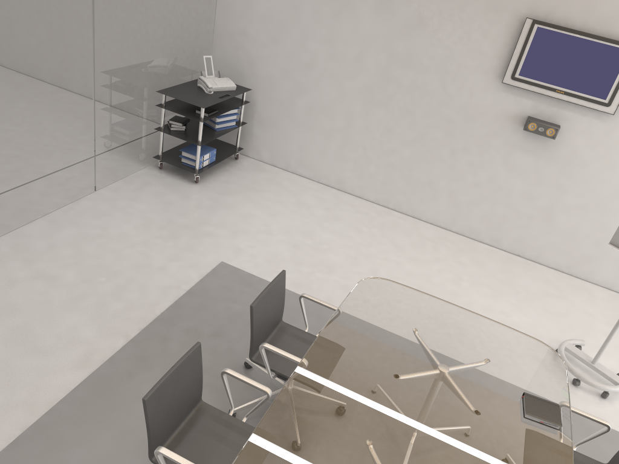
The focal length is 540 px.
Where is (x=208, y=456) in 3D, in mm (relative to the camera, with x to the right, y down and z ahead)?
(-471, 1050, 2507)

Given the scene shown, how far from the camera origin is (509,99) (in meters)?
5.12

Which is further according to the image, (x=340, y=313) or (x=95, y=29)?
(x=95, y=29)

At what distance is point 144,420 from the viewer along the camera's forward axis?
3.09 meters

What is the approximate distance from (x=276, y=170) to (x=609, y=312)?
3.79m

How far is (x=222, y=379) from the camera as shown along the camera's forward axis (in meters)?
2.71

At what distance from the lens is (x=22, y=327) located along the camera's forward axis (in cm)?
353

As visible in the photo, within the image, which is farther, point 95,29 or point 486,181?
point 486,181

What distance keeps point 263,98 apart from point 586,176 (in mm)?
3478

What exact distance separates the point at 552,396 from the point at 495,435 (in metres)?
0.52

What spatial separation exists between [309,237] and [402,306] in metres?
2.02

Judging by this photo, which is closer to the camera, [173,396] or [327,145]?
[173,396]

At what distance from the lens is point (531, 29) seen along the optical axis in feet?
15.6

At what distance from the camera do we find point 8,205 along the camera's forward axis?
4.24 meters

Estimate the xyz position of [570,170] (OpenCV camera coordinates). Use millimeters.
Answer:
(2516, -592, 5171)

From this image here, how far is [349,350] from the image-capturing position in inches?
113

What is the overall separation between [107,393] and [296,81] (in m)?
3.91

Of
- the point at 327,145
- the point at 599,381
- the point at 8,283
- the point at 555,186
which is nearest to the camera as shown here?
the point at 8,283

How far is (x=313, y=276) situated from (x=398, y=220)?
5.35 ft

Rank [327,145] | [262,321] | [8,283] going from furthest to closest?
[327,145] > [8,283] > [262,321]

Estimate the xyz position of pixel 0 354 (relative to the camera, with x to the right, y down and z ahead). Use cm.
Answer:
(-190, 75, 330)

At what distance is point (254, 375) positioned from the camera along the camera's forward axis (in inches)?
140

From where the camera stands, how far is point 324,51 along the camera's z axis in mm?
5640
